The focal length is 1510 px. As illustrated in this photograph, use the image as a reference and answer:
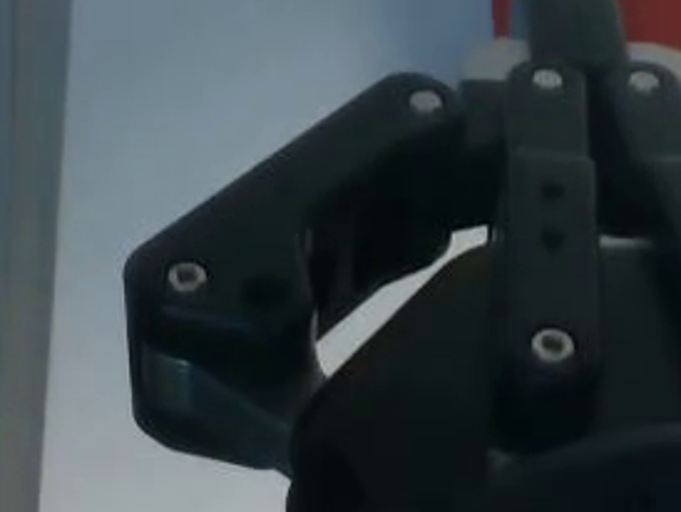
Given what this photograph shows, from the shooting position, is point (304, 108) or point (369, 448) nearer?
point (369, 448)

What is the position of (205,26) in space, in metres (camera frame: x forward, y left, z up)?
(0.300, 0.027, 0.046)

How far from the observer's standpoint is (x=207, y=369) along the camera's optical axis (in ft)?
0.526

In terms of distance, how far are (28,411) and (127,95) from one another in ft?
0.373

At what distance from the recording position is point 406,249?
0.627 ft

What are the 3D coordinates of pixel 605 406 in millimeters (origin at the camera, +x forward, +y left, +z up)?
(139, -24, -14)

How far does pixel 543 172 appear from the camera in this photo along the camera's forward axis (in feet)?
0.533

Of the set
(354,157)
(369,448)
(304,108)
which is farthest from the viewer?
(304,108)

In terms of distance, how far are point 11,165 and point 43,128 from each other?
0.016m

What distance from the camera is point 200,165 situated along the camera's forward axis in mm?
327

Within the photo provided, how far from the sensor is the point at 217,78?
309 mm

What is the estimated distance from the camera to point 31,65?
31.0 centimetres

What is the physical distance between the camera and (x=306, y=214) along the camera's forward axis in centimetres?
16.9

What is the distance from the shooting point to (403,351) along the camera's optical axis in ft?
0.491

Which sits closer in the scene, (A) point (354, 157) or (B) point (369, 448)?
(B) point (369, 448)

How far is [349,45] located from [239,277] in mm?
150

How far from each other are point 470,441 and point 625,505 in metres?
0.022

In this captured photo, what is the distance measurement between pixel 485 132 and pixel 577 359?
0.059 meters

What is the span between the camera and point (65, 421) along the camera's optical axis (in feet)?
1.291

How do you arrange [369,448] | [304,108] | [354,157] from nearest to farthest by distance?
[369,448]
[354,157]
[304,108]

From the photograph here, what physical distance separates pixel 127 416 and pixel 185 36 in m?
0.126

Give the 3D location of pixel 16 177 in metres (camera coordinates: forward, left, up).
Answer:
(0.334, 0.071, 0.017)
